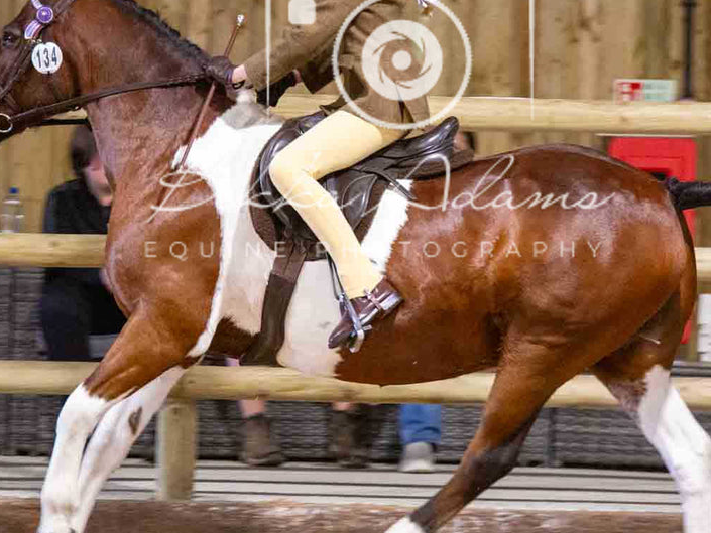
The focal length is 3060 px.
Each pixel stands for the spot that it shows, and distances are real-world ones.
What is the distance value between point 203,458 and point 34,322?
0.99 meters

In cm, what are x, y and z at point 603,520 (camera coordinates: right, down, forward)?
(87, 89, 1073)

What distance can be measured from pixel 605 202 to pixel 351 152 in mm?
793

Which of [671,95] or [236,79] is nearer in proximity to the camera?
[236,79]

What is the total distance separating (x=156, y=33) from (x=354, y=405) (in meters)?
4.16

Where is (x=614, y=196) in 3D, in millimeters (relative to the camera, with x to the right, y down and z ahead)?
(795, -213, 9389)

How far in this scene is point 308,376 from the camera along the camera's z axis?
1069 cm

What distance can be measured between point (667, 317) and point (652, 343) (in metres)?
0.09

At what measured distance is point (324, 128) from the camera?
30.5 ft

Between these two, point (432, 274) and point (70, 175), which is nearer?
point (432, 274)

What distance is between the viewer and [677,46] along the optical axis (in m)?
16.0

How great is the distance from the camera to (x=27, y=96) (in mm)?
9868

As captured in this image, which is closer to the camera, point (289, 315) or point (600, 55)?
point (289, 315)

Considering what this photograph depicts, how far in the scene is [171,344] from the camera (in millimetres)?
9325

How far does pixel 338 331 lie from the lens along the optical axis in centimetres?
927

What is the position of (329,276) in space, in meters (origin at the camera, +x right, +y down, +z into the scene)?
(-0.08, 0.03, 9.39)

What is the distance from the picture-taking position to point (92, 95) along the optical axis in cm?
980

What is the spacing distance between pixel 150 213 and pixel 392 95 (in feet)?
2.74

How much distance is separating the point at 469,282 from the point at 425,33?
35.4 inches

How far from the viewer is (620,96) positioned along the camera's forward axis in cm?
1577

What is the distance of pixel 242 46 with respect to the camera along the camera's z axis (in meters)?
16.3
